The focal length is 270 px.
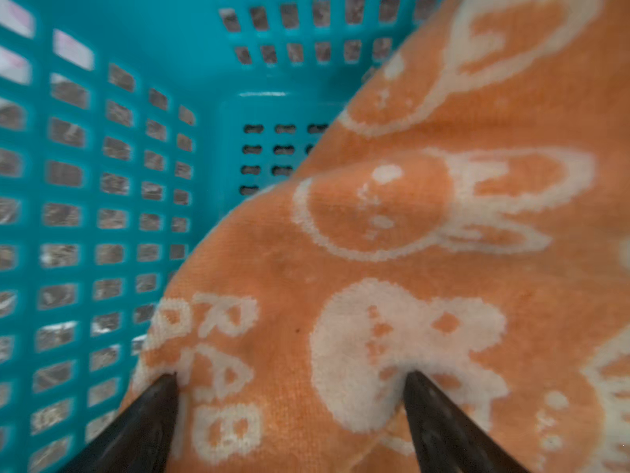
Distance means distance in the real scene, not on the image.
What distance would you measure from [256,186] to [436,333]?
88mm

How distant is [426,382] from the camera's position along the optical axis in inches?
3.41

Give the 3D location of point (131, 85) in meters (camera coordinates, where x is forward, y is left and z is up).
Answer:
(0.083, 0.062, 0.047)

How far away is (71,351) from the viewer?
0.071 meters

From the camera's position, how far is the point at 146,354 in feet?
0.254

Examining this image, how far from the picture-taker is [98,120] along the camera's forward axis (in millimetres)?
73

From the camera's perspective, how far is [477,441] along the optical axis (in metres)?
0.065

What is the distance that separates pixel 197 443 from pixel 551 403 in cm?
11.5

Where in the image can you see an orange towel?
[445, 245]

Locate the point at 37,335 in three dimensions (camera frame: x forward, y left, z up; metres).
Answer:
(0.063, 0.074, -0.025)

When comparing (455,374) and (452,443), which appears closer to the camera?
(452,443)

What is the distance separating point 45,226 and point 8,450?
0.053 meters

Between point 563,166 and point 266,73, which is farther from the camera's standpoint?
point 266,73

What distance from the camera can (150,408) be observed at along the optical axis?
6.8 centimetres

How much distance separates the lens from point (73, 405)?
73mm

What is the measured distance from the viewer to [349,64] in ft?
0.342

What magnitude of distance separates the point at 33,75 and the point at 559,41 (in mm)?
131

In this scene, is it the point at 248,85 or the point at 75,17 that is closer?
the point at 75,17
